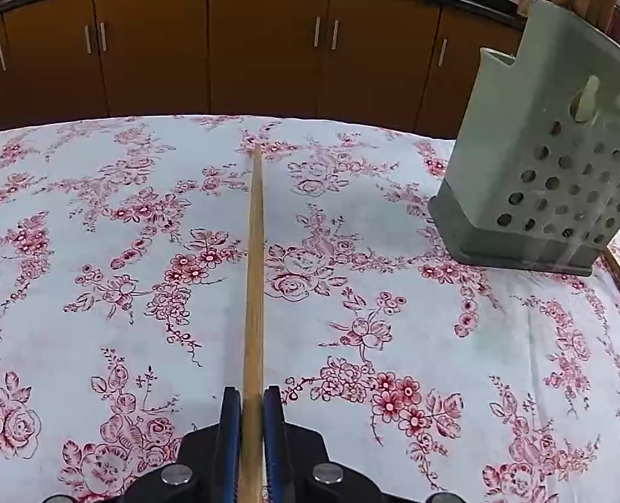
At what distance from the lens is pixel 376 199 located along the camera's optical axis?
0.758 feet

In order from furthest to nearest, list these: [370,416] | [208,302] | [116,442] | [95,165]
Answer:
1. [95,165]
2. [208,302]
3. [370,416]
4. [116,442]

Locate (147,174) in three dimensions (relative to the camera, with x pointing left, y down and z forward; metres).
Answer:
(0.096, -0.049, 0.215)

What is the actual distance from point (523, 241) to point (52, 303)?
24.5cm

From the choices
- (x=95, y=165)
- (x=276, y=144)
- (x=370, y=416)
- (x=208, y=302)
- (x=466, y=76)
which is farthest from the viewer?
(x=466, y=76)

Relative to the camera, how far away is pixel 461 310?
176mm

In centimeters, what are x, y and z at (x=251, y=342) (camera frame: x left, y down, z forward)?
(2.1, 3.3, 13.8)

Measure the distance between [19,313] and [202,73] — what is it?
125.2 centimetres

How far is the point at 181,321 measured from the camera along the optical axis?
5.76 inches

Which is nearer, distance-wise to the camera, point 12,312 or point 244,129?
point 12,312

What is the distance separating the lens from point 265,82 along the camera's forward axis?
1.240 metres

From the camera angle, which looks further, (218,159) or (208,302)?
(218,159)

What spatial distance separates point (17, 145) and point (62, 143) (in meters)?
0.050

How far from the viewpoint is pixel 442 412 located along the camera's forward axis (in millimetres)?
134

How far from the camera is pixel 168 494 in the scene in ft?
0.202

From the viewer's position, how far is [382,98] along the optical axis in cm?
131.4

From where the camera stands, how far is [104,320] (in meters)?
0.140

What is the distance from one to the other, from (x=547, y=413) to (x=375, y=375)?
3.42 inches

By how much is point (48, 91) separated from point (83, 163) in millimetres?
1314

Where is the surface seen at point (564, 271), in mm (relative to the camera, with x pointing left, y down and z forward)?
(-171, 7, 216)

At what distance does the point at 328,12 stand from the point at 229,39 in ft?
1.091

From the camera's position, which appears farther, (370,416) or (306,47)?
(306,47)

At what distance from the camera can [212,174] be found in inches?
8.79
